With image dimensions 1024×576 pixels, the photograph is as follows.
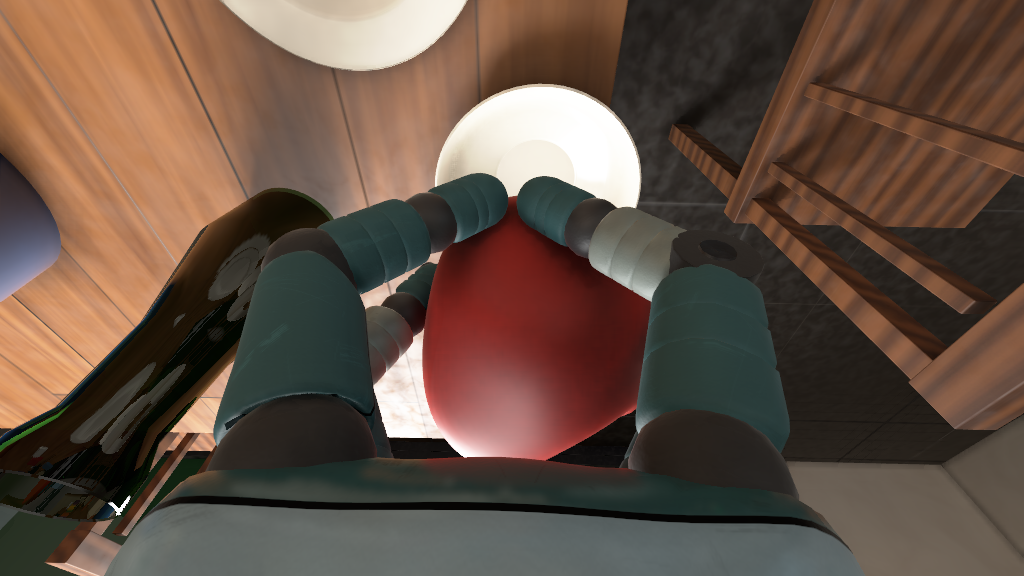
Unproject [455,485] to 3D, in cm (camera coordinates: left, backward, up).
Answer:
(0.6, -3.5, -1.9)

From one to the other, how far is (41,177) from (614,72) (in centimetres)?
60.1

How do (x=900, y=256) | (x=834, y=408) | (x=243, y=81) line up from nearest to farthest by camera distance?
(x=243, y=81) → (x=900, y=256) → (x=834, y=408)

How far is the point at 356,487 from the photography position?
1.41 inches

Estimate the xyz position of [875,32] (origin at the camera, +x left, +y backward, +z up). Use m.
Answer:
(-0.549, -0.548, 0.386)

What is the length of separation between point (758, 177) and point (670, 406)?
81.6cm

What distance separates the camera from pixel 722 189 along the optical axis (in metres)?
0.829

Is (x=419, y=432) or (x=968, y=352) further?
(x=419, y=432)

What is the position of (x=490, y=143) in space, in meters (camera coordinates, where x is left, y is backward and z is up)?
(0.020, -0.345, 0.137)

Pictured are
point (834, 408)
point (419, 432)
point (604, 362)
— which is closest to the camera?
point (604, 362)

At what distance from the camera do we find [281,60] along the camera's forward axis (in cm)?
31.6

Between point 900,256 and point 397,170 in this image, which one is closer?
point 397,170

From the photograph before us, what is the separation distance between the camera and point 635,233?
8.2 cm

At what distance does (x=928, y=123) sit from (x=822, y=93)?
185 millimetres

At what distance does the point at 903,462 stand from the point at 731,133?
2.856 m

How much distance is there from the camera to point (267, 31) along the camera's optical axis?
0.290 meters

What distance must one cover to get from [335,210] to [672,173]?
1.116 metres

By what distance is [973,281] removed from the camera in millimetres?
1462

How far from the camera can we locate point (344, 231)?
78mm

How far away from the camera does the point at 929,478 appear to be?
2.366m

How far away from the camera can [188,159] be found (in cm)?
37.3

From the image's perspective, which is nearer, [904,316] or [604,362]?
[604,362]

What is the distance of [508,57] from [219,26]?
241 mm
